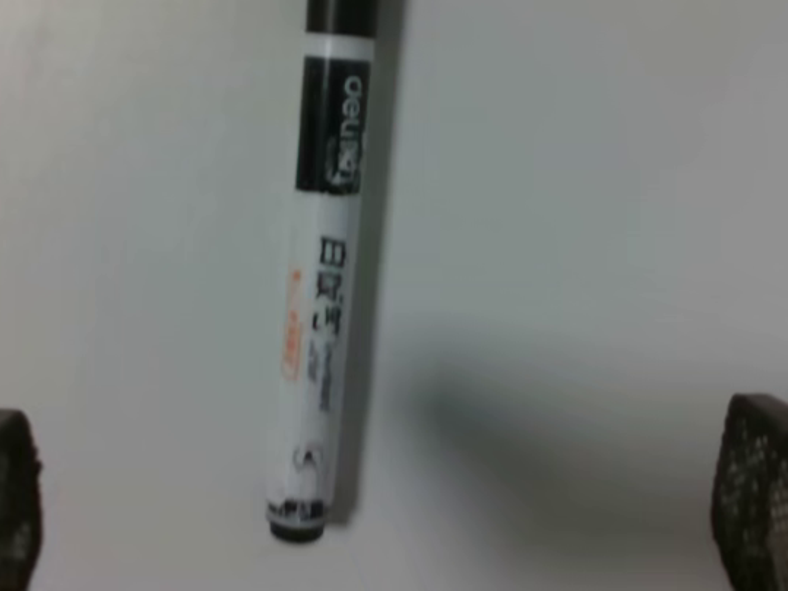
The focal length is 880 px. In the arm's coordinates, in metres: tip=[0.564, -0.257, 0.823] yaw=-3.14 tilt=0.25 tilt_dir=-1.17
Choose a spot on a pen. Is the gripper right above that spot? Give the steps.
Pen: at (331, 226)
Going straight down, the gripper lands at: (398, 319)
Gap right in the picture ≈ -0.014 m
Gap up in the picture ≈ 0.024 m
Picture right, in the arm's axes = (cos(yaw), sin(yaw)) = (cos(-3.14), sin(-3.14)) = (-1.000, -0.002)
Picture up, in the arm's axes = (-sin(yaw), cos(yaw)) = (0.002, -1.000)
Move = gap right · picture right + gap up · picture up = -0.014 · (-1.000, -0.002) + 0.024 · (0.002, -1.000) = (0.014, -0.024) m
New position = tip + move = (0.564, -0.257) + (0.014, -0.024) = (0.578, -0.281) m
Length of the move = √(0.014² + (-0.024)²) = 0.028 m
Lined up (within 0.02 m)? 0.028 ≥ 0.02, so no
